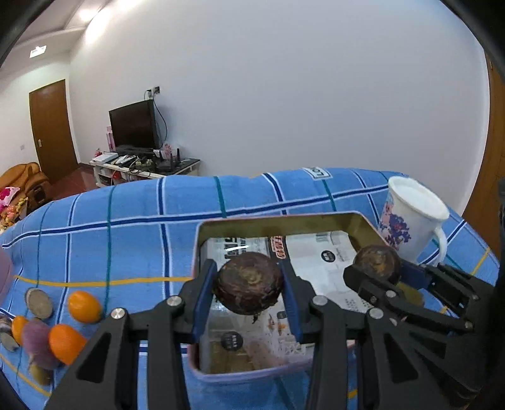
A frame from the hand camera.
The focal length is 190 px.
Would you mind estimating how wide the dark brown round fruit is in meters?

0.036

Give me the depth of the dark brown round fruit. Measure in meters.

0.099

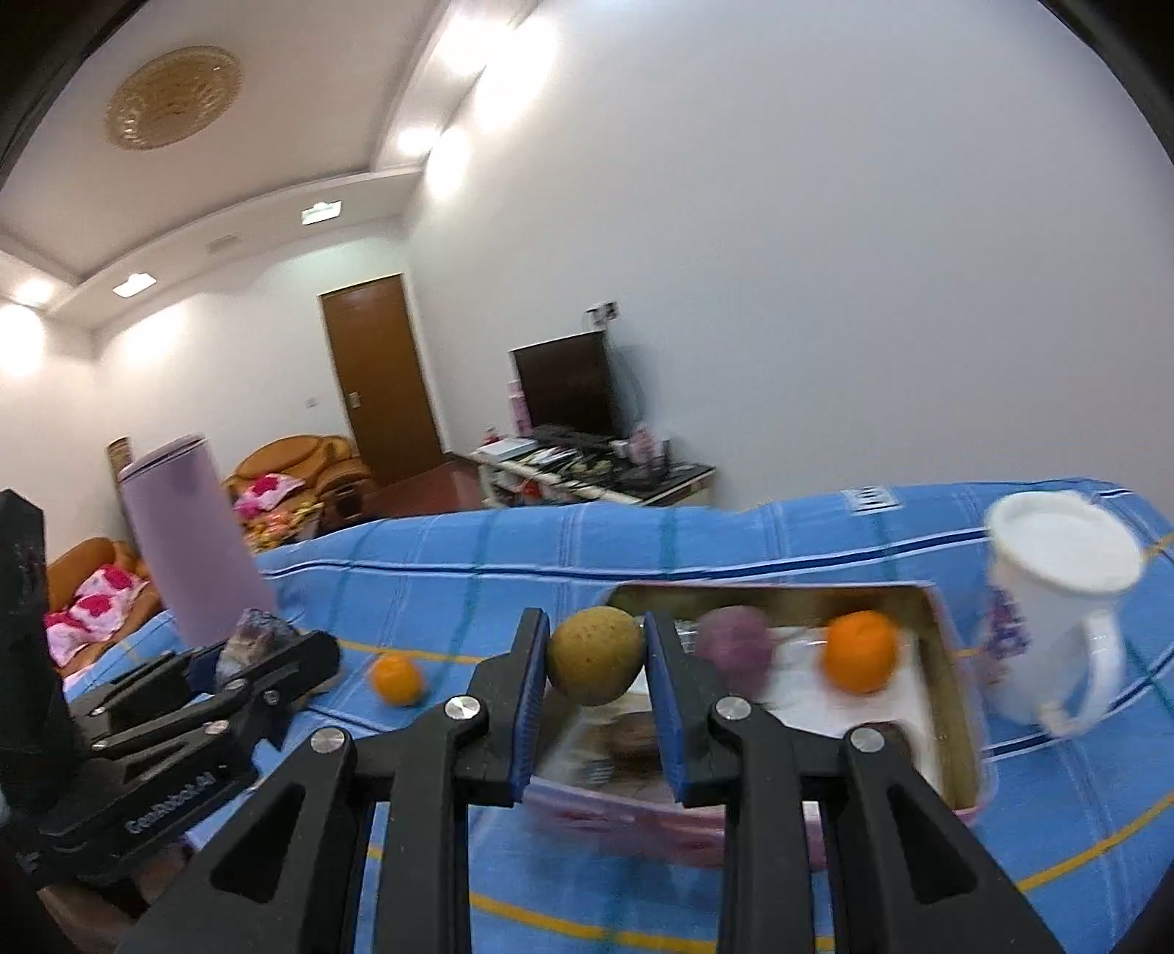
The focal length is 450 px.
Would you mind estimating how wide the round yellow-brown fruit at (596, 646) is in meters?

0.024

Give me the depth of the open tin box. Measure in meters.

0.160

